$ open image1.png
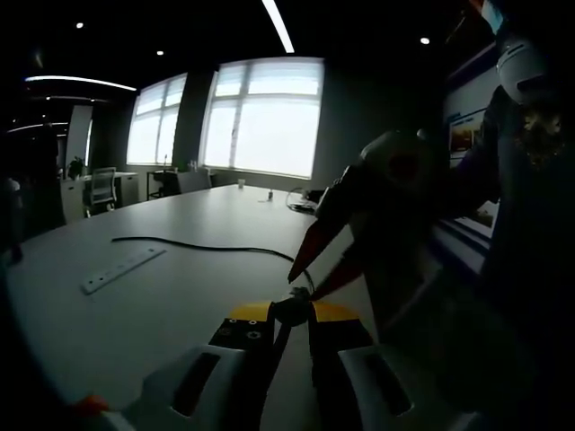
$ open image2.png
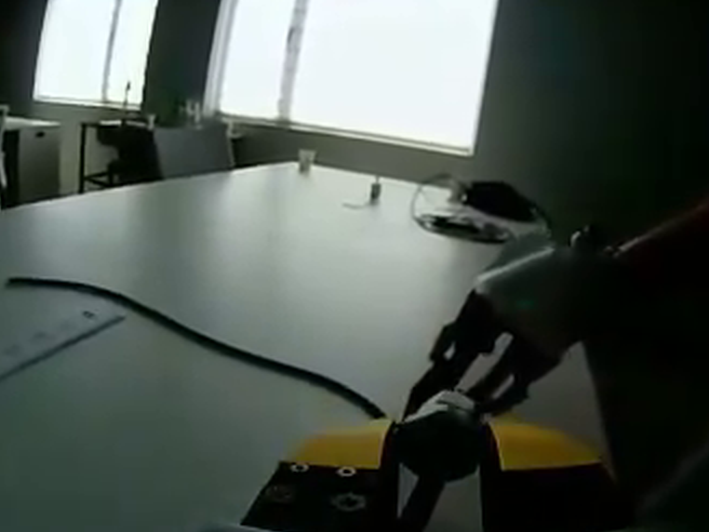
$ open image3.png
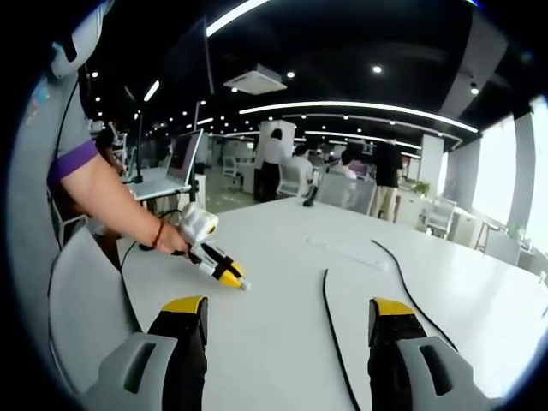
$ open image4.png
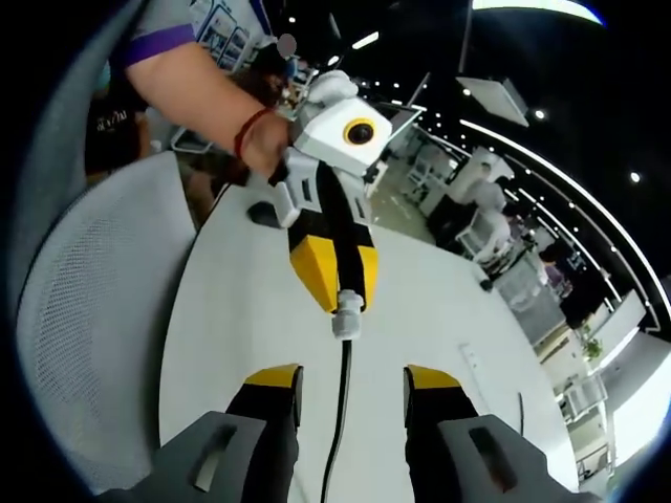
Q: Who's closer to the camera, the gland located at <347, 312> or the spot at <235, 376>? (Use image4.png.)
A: the gland located at <347, 312>
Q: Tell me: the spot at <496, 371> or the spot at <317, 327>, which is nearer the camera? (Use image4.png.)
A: the spot at <317, 327>
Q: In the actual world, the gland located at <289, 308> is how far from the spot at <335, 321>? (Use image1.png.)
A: 35 millimetres
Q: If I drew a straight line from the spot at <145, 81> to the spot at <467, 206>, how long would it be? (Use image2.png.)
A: 2929 millimetres
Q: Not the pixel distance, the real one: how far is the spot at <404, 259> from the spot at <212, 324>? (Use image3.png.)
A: 655 millimetres
